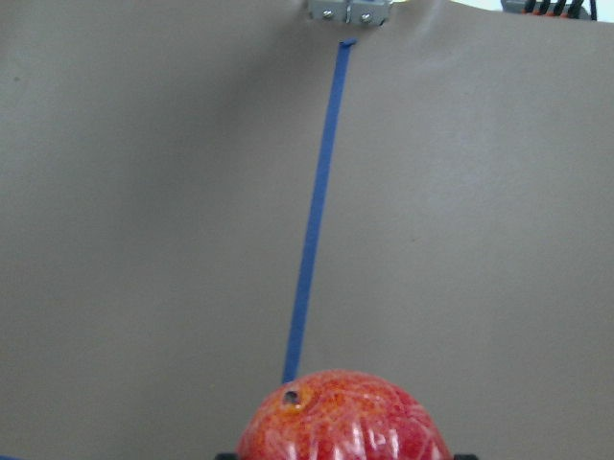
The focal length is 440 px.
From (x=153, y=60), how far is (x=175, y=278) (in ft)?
0.64

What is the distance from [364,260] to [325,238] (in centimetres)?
3.3

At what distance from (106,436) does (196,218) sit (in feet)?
0.53

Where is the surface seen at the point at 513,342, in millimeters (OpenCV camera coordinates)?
(142, 79, 305)

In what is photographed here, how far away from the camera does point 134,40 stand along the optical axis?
0.39 metres

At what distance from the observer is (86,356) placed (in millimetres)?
310

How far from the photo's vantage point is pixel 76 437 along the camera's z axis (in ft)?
0.97

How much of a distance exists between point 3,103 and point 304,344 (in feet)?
1.06

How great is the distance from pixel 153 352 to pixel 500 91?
0.34m

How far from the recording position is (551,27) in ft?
1.25

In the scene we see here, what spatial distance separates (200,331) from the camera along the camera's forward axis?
1.027 ft

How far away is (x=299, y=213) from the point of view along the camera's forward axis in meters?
0.34

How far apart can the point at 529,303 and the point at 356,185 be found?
0.15m

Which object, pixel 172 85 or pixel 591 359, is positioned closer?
pixel 591 359

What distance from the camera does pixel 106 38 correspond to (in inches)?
15.41

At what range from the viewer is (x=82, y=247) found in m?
0.33

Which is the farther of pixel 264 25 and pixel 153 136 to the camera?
pixel 264 25

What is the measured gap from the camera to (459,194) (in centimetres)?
33.8

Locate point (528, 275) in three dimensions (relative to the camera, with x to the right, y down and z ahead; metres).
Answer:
(0.159, 0.034, 0.319)

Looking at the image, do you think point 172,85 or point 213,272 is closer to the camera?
point 213,272

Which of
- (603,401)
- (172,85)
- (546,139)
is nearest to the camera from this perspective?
(603,401)

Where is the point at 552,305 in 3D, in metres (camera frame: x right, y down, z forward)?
(0.173, 0.054, 0.312)

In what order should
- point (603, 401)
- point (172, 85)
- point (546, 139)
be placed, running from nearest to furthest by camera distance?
point (603, 401) → point (546, 139) → point (172, 85)
